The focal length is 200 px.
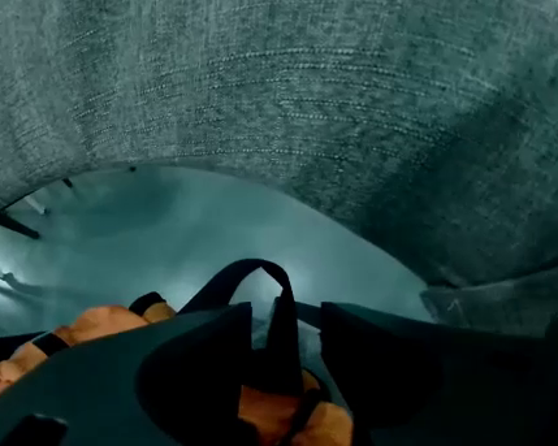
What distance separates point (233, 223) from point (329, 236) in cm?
36.1

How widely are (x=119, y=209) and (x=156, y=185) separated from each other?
17.5cm

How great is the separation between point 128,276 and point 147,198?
0.30m

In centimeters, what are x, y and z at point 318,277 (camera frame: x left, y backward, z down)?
(-13.0, -64.4, 18.4)

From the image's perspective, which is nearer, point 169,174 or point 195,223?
point 195,223

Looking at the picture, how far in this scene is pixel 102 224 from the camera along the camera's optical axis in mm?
584

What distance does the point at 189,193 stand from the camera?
2.345ft

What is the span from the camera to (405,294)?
660mm

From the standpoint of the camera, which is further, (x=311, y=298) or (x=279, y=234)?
(x=279, y=234)

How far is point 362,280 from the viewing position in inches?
25.91

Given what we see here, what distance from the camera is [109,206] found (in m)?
0.62

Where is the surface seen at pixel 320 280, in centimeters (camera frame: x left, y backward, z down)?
(-13.8, -63.9, 19.2)

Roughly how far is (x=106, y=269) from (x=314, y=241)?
72.3cm

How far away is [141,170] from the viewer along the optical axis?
0.72 m

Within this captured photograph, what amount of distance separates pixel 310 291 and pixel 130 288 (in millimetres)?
563

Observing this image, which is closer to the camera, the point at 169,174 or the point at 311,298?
the point at 311,298

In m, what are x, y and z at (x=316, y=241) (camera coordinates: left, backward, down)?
(-0.138, -0.714, 0.068)

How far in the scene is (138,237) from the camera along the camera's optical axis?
595 millimetres

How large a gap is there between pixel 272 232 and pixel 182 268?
0.32m

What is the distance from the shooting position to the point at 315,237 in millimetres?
722

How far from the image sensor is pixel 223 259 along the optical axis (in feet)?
2.03
